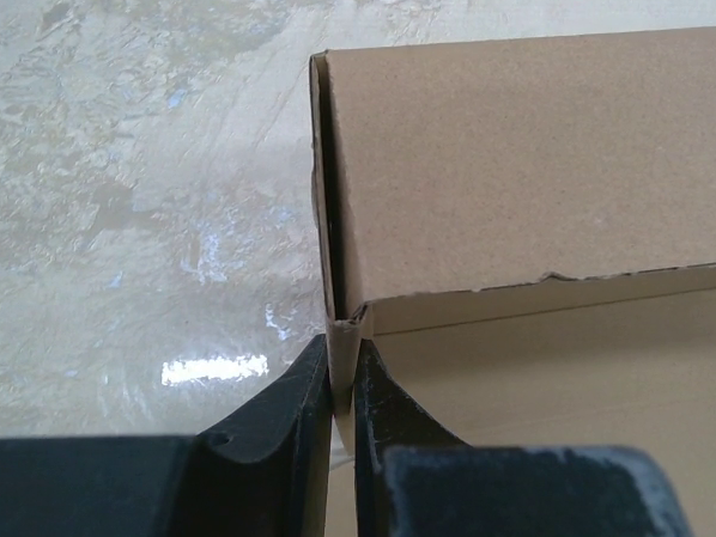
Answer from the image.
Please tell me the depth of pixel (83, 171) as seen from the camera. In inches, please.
10.7 inches.
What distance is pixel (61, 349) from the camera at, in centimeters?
24.5 centimeters.
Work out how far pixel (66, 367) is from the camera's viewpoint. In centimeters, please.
24.2 centimeters.
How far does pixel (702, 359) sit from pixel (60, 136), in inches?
15.1 inches.
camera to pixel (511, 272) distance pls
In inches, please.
3.2 inches.
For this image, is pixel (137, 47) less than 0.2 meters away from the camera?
No.
